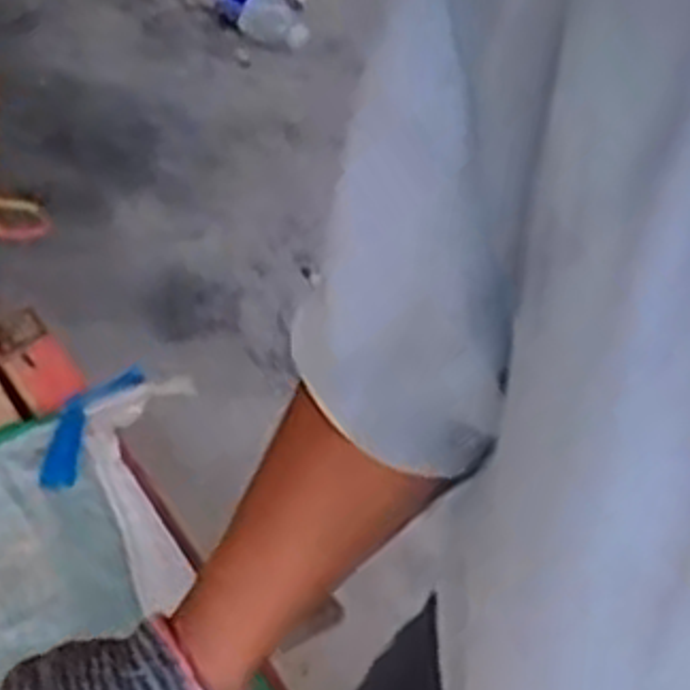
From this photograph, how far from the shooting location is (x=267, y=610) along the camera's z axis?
21.47 inches

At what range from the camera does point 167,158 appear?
65.88 inches

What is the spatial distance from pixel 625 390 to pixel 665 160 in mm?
48

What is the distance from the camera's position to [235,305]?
1.603m

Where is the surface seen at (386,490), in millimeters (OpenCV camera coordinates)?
(16, 57, 542)

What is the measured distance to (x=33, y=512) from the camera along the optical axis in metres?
0.810

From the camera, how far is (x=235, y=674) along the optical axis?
548mm

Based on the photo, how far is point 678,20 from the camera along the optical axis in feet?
0.884

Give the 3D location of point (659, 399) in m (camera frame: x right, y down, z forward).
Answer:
(0.063, 0.011, 0.288)

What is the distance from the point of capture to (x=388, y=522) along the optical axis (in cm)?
54.8

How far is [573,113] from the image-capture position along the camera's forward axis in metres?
0.292

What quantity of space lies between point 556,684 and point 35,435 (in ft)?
1.855

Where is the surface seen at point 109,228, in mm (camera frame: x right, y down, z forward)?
(-275, -135, 1622)

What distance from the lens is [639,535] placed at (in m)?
0.296

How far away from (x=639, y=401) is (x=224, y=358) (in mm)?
1300
